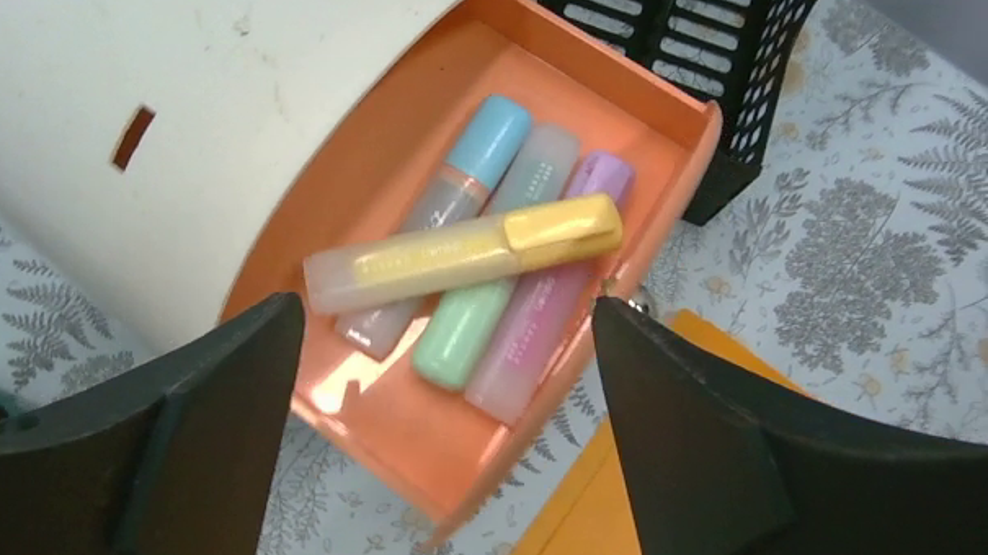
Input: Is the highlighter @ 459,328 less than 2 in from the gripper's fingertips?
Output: No
